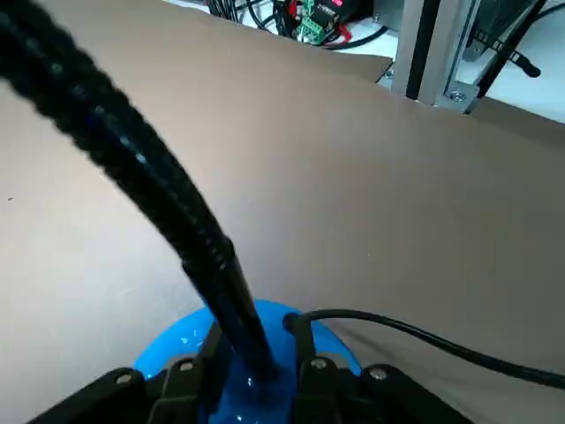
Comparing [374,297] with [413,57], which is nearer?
[374,297]

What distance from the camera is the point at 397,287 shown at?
201 mm

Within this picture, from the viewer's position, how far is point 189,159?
0.923 feet

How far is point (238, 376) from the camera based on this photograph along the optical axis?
0.143 metres

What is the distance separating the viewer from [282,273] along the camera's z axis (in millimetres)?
215

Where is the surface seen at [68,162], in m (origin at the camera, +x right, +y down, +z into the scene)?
(-0.189, -0.045, 0.299)

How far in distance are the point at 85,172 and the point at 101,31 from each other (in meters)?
0.245

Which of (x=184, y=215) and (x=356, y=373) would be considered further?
(x=356, y=373)

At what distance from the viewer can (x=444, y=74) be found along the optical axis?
0.814 ft

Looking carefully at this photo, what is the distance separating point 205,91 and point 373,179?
0.189 metres

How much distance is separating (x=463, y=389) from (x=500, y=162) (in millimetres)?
155

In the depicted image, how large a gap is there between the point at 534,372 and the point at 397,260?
0.084 meters

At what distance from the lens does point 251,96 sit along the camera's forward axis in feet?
1.034

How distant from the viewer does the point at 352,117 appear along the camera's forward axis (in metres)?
0.282

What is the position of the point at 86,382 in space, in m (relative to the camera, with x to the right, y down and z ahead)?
(-0.113, 0.096, 0.194)

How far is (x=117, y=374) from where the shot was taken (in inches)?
4.02

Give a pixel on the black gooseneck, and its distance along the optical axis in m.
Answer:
(231, 296), 0.081 m

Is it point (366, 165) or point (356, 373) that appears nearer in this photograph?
point (356, 373)
